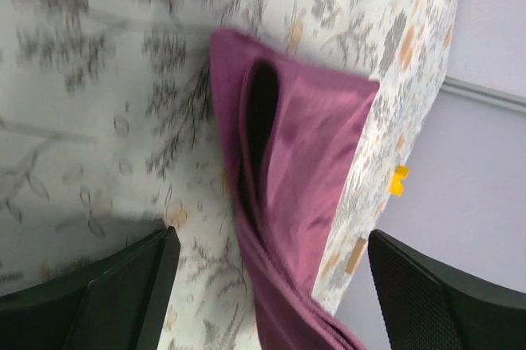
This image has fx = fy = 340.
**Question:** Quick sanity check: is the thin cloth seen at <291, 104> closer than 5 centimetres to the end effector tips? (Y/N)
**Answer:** N.

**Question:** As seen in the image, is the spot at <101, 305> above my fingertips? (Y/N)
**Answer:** N.

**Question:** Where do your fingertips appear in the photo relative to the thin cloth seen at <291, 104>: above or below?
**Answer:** Below.

